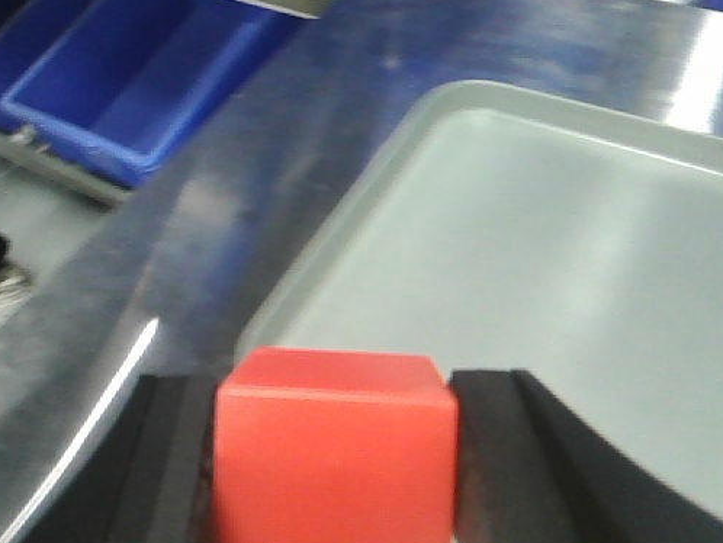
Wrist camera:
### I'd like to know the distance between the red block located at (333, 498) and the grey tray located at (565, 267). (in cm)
Approx. 28.6cm.

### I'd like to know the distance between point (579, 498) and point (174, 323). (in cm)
Approx. 31.7cm.

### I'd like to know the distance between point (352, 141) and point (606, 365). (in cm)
Approx. 19.9cm.

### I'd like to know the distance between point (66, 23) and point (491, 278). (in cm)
Approx. 112.1cm.

